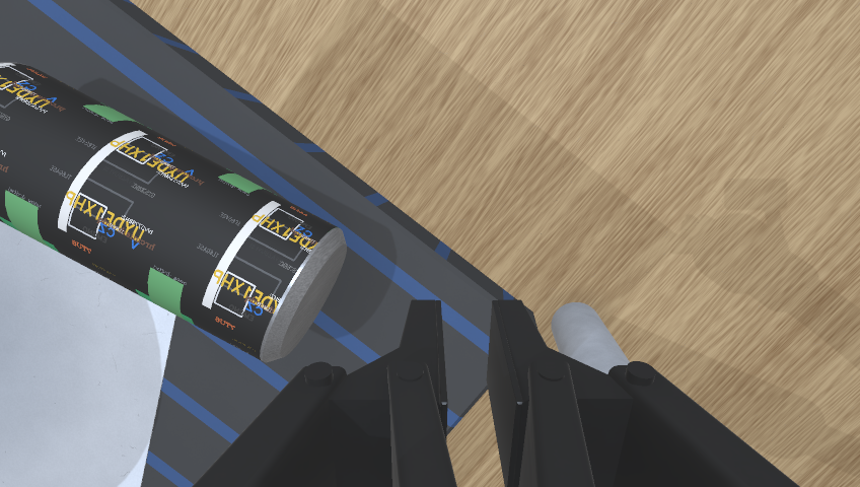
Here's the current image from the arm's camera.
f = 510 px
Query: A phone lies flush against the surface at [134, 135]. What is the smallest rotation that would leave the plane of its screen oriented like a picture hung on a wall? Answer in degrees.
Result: Approximately 17 degrees
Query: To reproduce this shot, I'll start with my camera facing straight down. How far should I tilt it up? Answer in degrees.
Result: Approximately 12 degrees
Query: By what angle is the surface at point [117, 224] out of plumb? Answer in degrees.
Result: Approximately 85 degrees
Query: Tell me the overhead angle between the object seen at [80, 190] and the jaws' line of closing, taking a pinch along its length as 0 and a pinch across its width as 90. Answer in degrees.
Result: Approximately 27 degrees
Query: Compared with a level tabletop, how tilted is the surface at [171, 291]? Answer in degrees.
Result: Approximately 21 degrees
